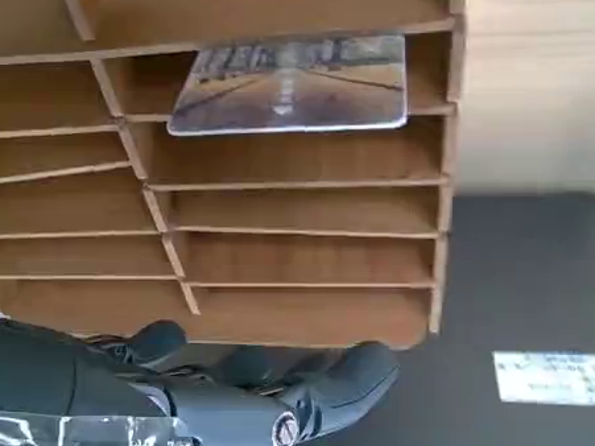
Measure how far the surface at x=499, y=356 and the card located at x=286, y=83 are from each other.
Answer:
It's about 24.9 centimetres.
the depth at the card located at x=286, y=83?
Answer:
The card located at x=286, y=83 sits about 13.9 centimetres away.
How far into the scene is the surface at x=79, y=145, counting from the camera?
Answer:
Roughly 20.3 centimetres.
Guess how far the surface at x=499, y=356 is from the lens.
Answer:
The surface at x=499, y=356 sits about 33.0 centimetres away.
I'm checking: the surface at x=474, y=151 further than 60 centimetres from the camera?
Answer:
no
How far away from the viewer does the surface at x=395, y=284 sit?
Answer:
I'd say 22.3 centimetres.
